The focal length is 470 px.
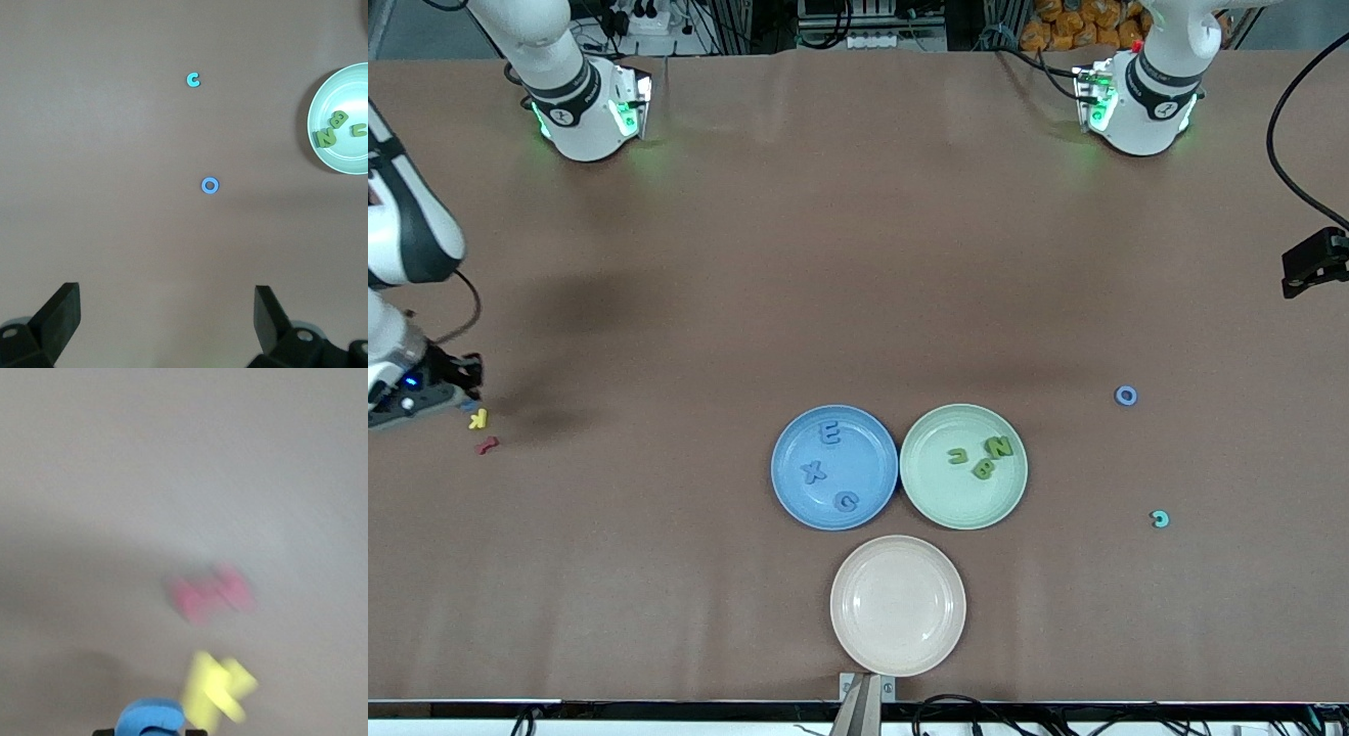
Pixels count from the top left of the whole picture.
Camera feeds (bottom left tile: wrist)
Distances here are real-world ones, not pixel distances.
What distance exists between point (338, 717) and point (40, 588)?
6.04 inches

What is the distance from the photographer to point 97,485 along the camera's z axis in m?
0.209

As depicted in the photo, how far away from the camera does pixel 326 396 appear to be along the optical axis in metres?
0.215

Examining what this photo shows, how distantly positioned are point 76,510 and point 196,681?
9.5 centimetres

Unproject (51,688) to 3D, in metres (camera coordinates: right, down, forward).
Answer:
(-0.061, 0.063, 0.210)

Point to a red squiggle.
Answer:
[209,592]

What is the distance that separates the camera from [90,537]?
8.25 inches

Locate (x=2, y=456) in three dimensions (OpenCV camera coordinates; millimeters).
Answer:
(-79, -42, 206)

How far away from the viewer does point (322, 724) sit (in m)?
0.219

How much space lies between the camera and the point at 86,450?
20.8 centimetres

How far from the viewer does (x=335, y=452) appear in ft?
0.709

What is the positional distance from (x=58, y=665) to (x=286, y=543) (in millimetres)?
119

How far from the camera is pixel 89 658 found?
0.211 m

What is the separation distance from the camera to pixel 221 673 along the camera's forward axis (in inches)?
8.45

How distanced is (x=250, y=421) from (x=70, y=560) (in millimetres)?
102
